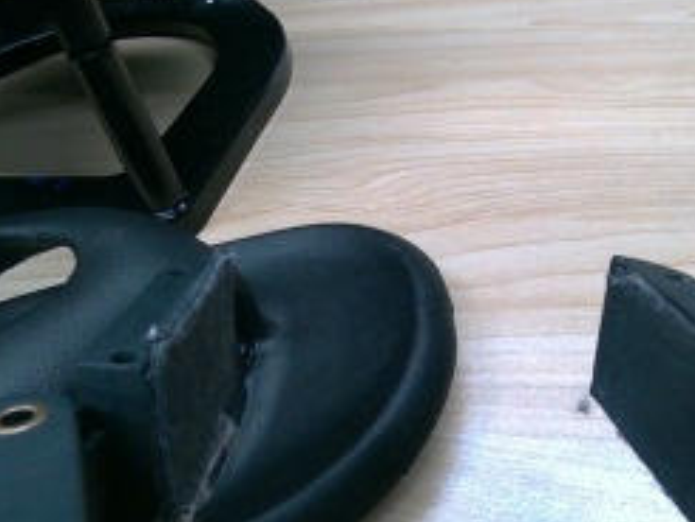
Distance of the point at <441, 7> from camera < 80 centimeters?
Yep.
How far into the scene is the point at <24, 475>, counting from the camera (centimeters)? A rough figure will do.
It's 6 centimeters away.
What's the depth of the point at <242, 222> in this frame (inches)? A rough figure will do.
Estimated at 10 inches.
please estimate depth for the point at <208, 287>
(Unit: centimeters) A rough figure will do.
Close to 9 centimeters.
